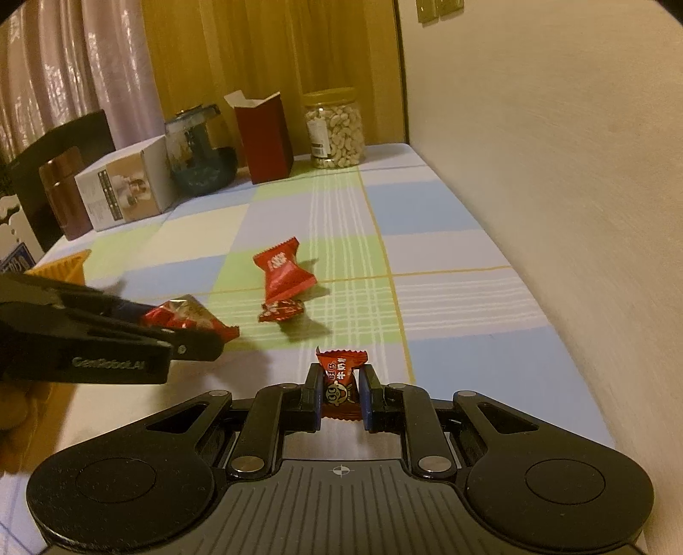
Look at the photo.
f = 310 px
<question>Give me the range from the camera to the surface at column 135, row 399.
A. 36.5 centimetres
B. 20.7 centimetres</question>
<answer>B</answer>
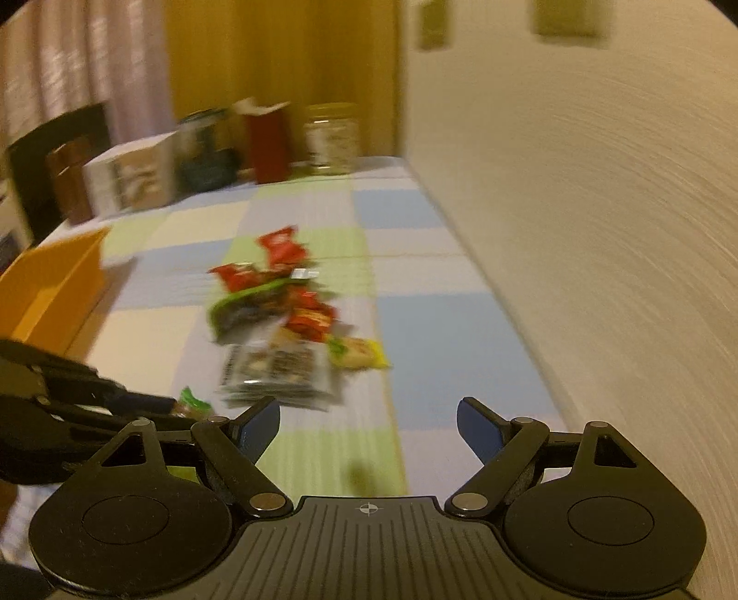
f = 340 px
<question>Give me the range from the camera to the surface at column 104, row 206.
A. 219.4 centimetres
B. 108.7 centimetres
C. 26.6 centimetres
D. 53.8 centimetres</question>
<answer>D</answer>
